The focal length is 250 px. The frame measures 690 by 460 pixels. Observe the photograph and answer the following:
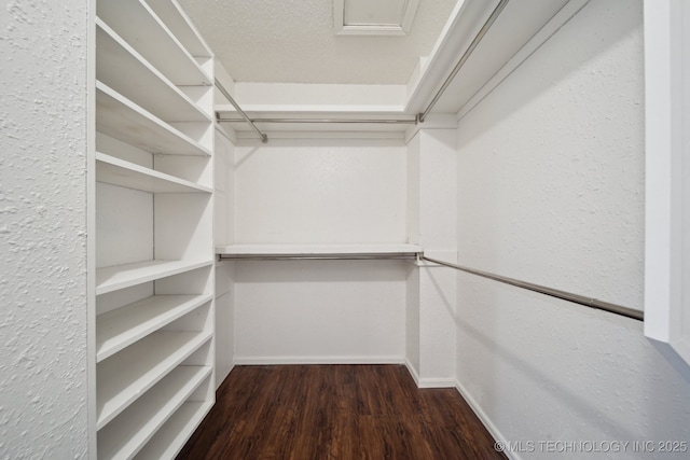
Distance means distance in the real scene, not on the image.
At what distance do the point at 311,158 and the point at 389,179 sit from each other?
68 cm

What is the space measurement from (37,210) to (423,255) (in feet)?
5.53

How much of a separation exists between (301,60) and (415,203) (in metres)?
1.26

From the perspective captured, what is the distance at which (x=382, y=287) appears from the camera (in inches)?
79.6

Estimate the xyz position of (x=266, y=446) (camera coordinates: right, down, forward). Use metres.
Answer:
(-0.40, 1.11, 1.25)

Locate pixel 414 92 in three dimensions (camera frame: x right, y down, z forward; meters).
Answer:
(0.40, -0.79, 1.41)

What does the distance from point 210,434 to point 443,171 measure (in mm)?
2105

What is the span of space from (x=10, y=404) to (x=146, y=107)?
1.10 m

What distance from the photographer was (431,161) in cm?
171

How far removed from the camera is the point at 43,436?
52 cm

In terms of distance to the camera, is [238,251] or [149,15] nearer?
[149,15]

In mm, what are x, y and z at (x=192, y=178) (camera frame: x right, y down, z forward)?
(-748, -254, 1205)

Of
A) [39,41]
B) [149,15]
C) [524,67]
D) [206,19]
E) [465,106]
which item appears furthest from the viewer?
[465,106]

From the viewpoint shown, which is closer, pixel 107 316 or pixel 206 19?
pixel 107 316

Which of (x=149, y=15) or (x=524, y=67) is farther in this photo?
(x=524, y=67)

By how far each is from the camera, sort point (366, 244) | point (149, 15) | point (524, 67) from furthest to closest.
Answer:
point (366, 244), point (524, 67), point (149, 15)

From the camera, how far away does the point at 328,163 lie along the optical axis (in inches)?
80.0

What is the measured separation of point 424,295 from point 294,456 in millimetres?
1142

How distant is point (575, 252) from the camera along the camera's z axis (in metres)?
0.85

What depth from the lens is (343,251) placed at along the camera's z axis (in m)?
1.69

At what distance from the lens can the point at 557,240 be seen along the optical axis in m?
0.91

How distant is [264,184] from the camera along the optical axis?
203cm

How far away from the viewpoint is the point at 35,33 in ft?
1.68
